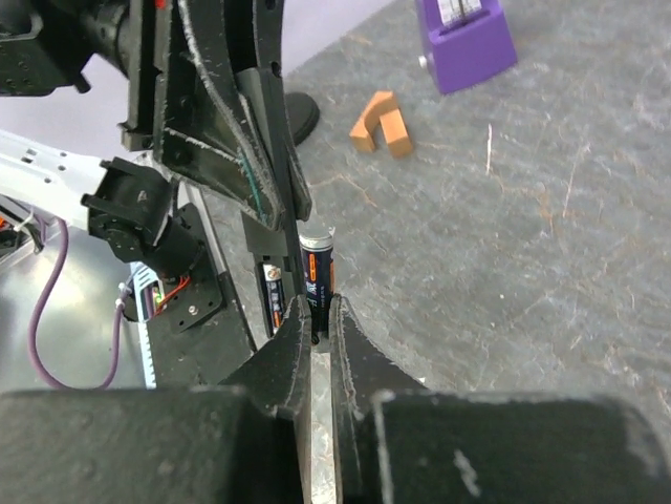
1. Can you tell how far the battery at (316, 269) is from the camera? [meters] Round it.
0.14
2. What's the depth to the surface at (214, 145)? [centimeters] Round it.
23
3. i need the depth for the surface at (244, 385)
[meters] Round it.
0.08
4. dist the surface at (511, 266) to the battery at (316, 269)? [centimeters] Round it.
30
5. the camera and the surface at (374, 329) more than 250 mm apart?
yep
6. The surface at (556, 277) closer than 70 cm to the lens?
yep
